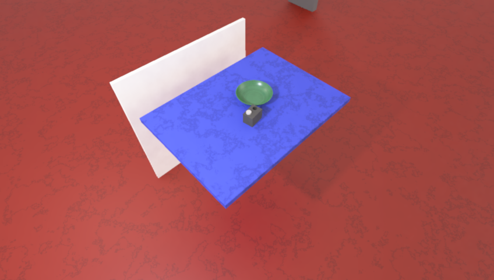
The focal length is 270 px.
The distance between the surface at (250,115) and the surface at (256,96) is 17.9 cm.
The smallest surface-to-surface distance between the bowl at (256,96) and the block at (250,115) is 0.9 cm.
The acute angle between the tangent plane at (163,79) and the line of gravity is 0 deg.
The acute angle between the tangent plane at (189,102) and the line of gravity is 90 deg.
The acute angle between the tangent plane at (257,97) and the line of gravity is 90 deg.
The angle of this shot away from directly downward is 38 deg.
